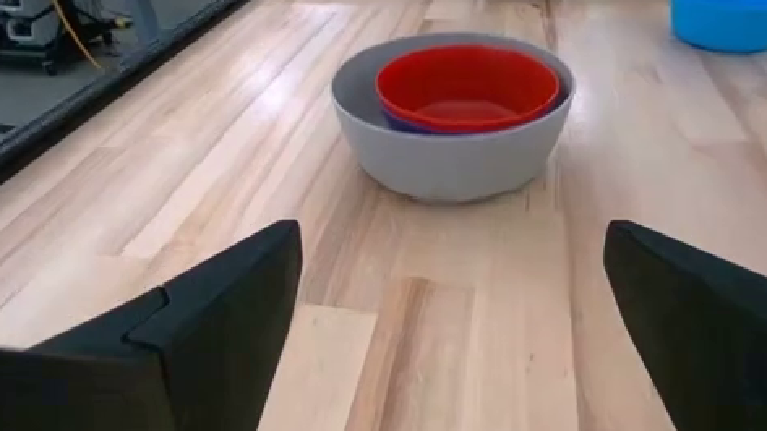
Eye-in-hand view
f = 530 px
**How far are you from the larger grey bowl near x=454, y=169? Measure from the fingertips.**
About 19.2 centimetres

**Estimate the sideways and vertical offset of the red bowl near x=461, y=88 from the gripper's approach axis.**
Right: 2.6 centimetres, then down: 2.8 centimetres

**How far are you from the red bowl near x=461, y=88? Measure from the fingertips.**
About 28.3 centimetres

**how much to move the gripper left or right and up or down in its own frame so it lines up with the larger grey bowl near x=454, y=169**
Right: 1.5 centimetres, then down: 5.4 centimetres

